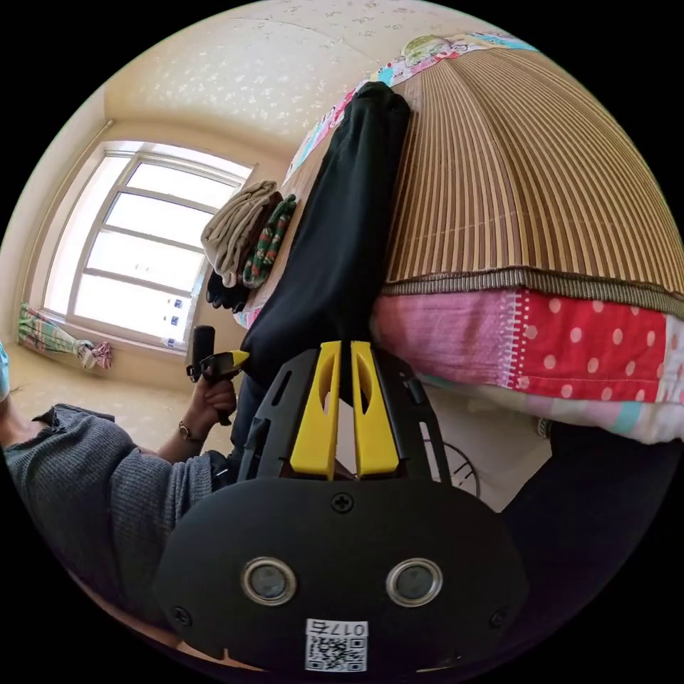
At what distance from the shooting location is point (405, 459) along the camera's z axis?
0.060m

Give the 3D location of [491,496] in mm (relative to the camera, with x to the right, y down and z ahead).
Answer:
(468, 463, 422)

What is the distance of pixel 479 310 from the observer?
0.098 meters

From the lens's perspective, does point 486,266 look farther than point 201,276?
No

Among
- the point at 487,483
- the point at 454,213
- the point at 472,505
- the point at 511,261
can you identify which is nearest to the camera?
the point at 472,505

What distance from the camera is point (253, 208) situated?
1.584 ft

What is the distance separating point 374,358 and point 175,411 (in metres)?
1.435

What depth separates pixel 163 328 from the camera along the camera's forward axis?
1150 mm

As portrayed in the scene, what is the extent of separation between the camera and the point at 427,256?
0.126m

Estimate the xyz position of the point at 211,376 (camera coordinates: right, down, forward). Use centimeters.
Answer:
(-21.7, 4.4, 28.6)

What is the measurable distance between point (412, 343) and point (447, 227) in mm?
89

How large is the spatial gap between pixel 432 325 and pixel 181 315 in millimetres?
1697

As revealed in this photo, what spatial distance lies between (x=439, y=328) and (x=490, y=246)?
61 mm

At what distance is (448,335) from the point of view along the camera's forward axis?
0.385 feet

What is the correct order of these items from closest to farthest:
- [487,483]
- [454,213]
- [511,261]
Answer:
[511,261], [454,213], [487,483]

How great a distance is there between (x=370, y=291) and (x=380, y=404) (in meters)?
0.110

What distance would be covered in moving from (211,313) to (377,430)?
1.616 metres

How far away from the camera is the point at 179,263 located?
3.865ft

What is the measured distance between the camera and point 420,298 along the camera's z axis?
129 mm

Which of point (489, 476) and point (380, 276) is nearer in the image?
point (380, 276)

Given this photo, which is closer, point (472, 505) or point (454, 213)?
point (472, 505)

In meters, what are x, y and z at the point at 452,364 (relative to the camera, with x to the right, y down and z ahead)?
(0.072, 0.010, 0.120)

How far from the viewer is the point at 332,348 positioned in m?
0.114
